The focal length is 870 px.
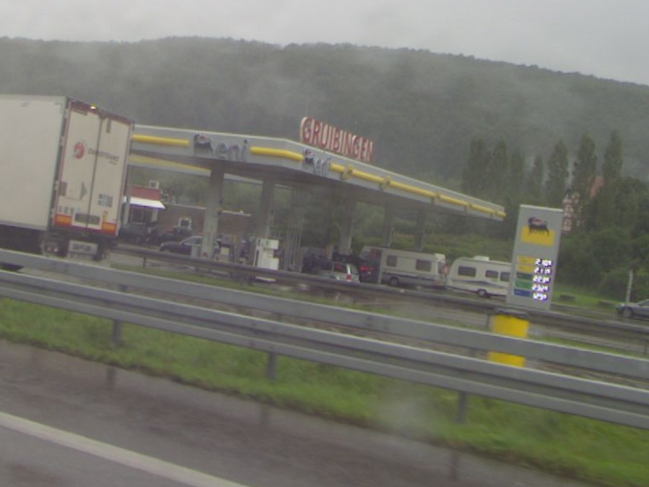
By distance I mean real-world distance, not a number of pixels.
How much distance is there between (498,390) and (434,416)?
0.74 m

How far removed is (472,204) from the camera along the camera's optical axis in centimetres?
5879

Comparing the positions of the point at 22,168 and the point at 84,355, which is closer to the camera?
the point at 84,355

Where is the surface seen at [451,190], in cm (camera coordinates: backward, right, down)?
(-5520, 759, -314)

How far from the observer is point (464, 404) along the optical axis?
8535 mm

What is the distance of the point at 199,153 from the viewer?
35824 millimetres

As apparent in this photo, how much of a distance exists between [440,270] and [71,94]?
40441mm

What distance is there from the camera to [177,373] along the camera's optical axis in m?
8.79

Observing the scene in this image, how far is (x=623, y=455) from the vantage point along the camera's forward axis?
783 centimetres

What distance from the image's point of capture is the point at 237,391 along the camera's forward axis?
8.39 meters

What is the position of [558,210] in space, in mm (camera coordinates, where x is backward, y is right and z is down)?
(-44926, 11266, -1586)

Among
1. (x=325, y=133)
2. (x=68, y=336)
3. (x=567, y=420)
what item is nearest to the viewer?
(x=567, y=420)

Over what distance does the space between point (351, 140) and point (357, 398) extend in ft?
113

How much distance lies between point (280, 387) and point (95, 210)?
12385 mm

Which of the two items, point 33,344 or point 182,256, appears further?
point 182,256

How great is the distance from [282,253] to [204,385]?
35403mm

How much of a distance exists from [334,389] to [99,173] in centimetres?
1264

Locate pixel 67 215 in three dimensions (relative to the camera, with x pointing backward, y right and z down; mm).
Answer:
(-19001, -5786, -609)

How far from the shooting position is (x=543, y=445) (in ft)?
25.3

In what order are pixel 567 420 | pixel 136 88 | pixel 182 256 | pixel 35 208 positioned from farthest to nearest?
pixel 182 256, pixel 136 88, pixel 35 208, pixel 567 420

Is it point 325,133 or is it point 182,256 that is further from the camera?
point 325,133

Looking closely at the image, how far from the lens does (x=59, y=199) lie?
729 inches

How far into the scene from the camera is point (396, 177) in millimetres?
46010
